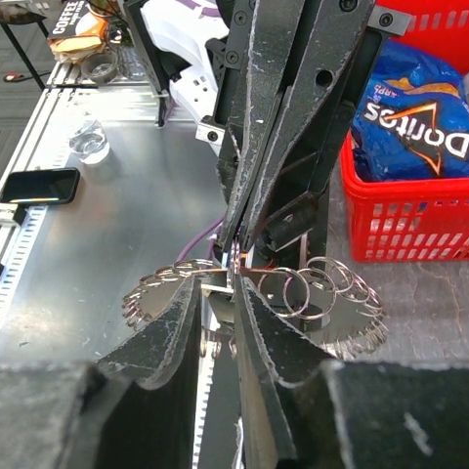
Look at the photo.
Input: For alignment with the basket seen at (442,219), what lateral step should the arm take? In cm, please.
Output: Maybe 25.3 centimetres to the right.
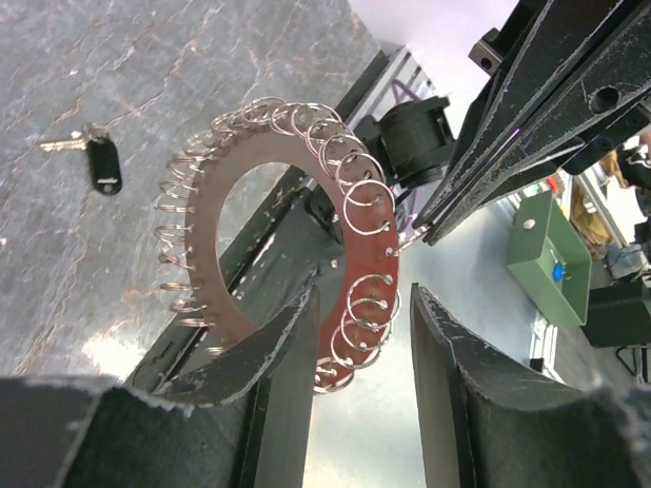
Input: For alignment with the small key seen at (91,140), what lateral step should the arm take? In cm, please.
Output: Maybe 21.9 centimetres to the left.
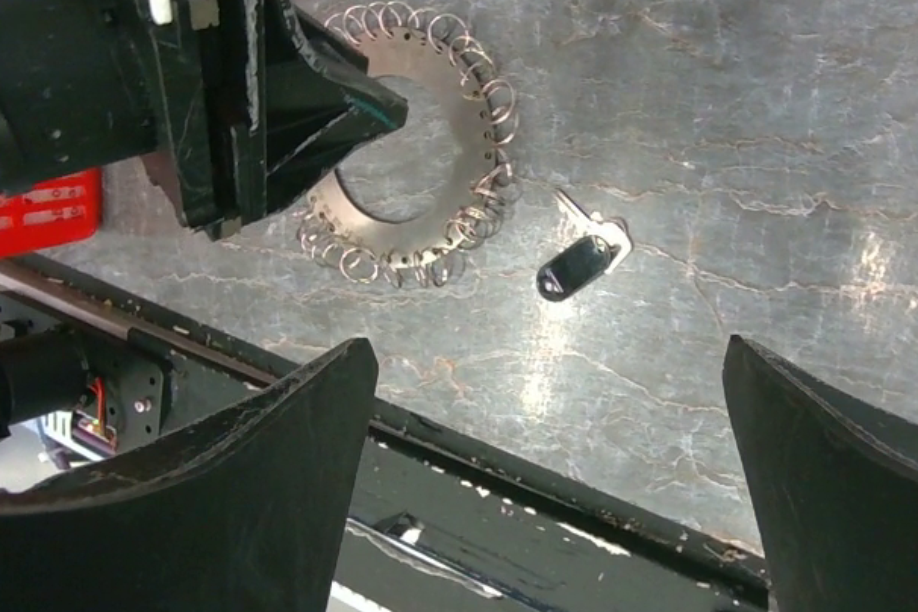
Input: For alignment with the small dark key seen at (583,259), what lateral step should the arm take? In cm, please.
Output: Maybe 1.8 centimetres to the right.
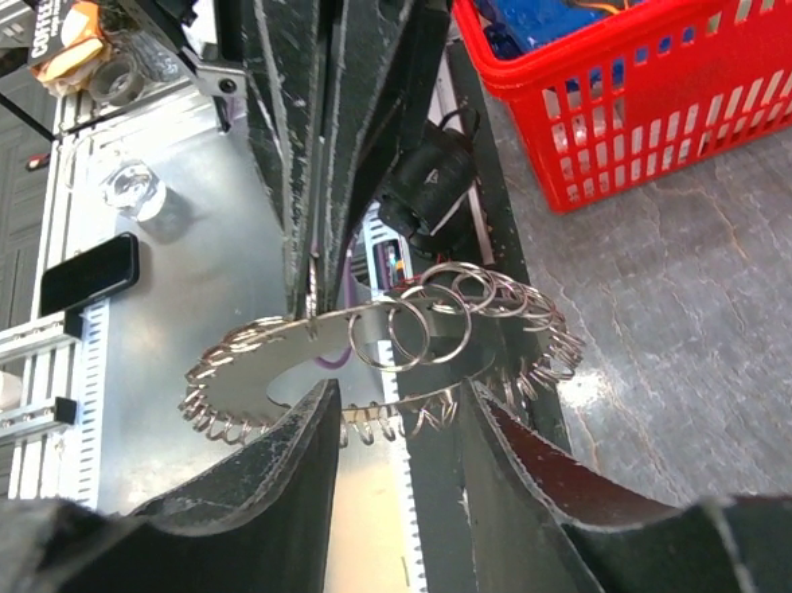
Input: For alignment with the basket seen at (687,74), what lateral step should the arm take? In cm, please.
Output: Maybe 20.1 centimetres to the right.
